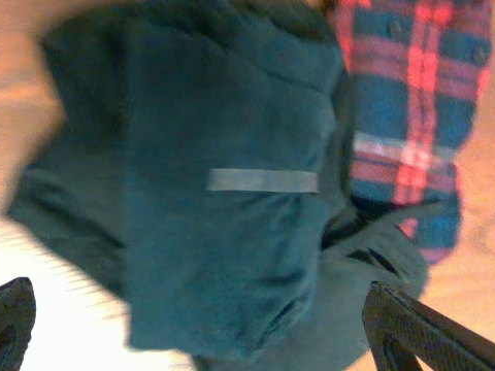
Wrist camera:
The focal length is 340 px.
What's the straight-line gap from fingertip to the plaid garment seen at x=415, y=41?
The gap is 290 mm.

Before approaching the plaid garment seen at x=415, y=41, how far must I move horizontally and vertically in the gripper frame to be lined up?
Move 174 mm right and 65 mm up.

